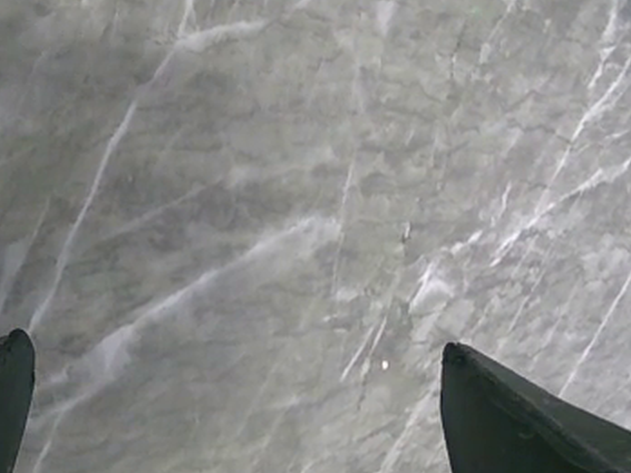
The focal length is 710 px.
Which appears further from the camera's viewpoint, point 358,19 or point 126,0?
point 358,19

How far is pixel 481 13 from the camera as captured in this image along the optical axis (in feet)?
0.89

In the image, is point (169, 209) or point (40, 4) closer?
point (40, 4)

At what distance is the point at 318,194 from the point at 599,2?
159mm

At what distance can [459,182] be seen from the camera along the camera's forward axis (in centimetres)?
28.9

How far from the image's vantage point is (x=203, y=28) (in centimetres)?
20.4

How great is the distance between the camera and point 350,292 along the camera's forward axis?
26.9 centimetres

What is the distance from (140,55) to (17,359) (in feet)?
0.31

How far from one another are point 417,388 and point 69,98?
19.5cm

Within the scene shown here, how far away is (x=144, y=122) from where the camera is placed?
200mm

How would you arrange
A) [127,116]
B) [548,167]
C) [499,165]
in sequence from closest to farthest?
[127,116] → [499,165] → [548,167]

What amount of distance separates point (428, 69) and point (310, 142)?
0.185ft

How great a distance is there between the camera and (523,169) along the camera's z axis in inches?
12.27

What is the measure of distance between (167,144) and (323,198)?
64 mm

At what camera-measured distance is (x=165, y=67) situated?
20.0cm

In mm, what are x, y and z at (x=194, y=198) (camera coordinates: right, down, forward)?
(-37, -12, 217)

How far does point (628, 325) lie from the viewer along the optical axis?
1.345 ft

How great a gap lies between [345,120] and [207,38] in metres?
0.06

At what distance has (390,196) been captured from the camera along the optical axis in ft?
0.88

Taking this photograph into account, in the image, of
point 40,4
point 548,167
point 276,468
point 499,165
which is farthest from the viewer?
point 548,167

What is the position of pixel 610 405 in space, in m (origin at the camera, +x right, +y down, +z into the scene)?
(0.173, 0.100, 0.425)

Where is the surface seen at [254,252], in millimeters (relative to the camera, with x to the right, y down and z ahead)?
(-21, 6, 236)

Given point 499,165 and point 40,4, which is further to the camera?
point 499,165
